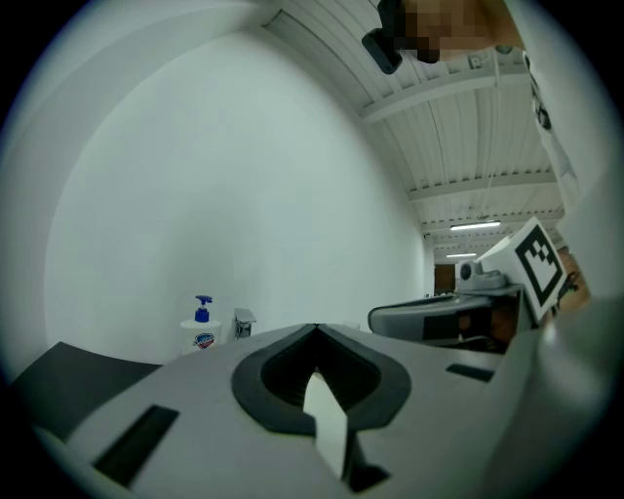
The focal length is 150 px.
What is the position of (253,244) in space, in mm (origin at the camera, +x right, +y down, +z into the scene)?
(-181, -17, 425)

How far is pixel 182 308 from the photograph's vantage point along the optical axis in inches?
11.01

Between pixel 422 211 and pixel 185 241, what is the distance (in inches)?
144.97

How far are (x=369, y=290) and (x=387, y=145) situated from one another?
1837 millimetres

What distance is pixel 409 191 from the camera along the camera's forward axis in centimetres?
229.4

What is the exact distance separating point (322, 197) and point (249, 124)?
426 millimetres

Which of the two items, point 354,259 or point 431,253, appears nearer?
point 354,259

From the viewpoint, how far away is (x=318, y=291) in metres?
0.595

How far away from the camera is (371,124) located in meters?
1.316

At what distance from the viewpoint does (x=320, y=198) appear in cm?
64.5

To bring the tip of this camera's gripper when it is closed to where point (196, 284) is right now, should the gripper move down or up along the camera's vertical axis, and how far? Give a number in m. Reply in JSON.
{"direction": "down", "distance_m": 0.034}

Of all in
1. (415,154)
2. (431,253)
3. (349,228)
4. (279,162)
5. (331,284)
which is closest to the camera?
(279,162)

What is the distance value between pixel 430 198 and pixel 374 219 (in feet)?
6.564

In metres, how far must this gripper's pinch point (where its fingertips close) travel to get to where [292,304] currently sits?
0.429

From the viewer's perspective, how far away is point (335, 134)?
803 mm

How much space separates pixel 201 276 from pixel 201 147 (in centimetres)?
36.8

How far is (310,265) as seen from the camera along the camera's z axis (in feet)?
1.887

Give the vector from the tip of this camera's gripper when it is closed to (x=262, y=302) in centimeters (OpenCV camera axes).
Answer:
(-16.5, 11.2, 32.1)

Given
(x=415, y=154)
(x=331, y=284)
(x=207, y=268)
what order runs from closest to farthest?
(x=207, y=268)
(x=331, y=284)
(x=415, y=154)

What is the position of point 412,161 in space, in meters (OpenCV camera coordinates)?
(1.424, -1.266, 1.678)

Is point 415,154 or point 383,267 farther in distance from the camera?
point 415,154

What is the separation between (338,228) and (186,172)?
64.2 cm

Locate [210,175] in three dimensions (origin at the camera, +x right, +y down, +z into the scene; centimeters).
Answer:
(-29.1, -20.9, 34.1)

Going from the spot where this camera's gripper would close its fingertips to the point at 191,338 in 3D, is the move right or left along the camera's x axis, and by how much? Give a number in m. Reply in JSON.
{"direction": "left", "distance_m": 0.251}

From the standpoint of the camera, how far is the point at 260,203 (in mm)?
449

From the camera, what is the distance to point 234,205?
392mm

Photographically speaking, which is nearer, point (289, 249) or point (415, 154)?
point (289, 249)
